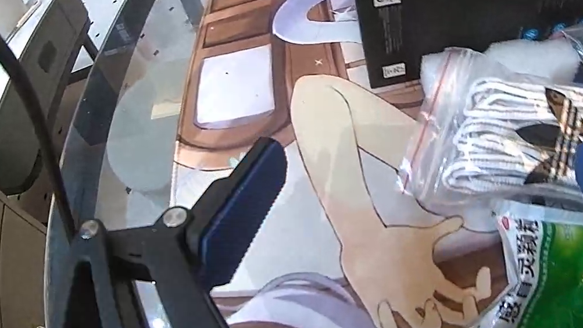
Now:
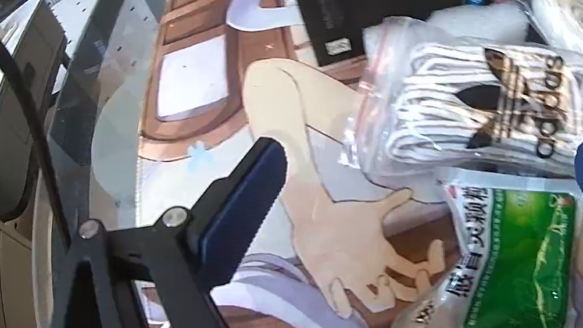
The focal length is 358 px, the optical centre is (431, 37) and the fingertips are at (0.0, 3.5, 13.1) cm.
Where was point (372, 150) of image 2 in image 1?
[429, 179]
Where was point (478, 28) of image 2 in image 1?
[533, 65]
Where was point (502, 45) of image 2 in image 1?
[560, 84]
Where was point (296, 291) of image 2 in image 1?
[342, 310]
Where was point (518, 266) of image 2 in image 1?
[561, 295]
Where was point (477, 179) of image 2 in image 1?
[528, 212]
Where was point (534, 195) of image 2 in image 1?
[579, 229]
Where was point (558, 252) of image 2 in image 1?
out of view
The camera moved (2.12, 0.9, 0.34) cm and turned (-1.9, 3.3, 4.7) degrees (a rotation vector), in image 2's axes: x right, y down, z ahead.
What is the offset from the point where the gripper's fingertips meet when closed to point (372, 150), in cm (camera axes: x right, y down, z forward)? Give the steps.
Same point in image 1: (429, 179)
Lens distortion: small
Without the rotation = (429, 179) rotated by (1.9, -3.3, -4.7) degrees = (420, 166)
Disparity in x = 420 − 372 = 48 px
Pixels from centre = 420 − 431 = -11 px
Depth = (focal length × move right − pixels from centre × move ahead) ÷ disparity = (358 × 2.12 − (-11) × 0.34) ÷ 48 = (758.96 − (-3.74)) ÷ 48 = 762.7 ÷ 48 = 15.9 cm
Right of the camera ≈ -2.7 cm
Down from the camera ≈ 5.2 cm
From the fingertips = (right, down, depth) − fingertips = (-2.7, 5.2, 15.9) − (0.0, 3.5, 13.1) = (-2.7, 1.7, 2.8) cm
Is that point where the fingertips would close? no
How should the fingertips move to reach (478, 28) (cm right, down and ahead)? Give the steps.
Same point in image 1: (533, 65)
Lens distortion: too large to triangulate
Estimated depth ≈ 19.2 cm
Right of the camera = (x − centre x) × depth ÷ focal length = (478 − 431) × 19.2 ÷ 358 = 2.5 cm
Down from the camera = (y − centre y) × depth ÷ focal length = (28 − 37) × 19.2 ÷ 358 = -0.5 cm
From the fingertips = (right, down, depth) − fingertips = (2.5, -0.5, 19.2) − (0.0, 3.5, 13.1) = (2.5, -4.0, 6.1) cm
Is that point where the fingertips would close? no
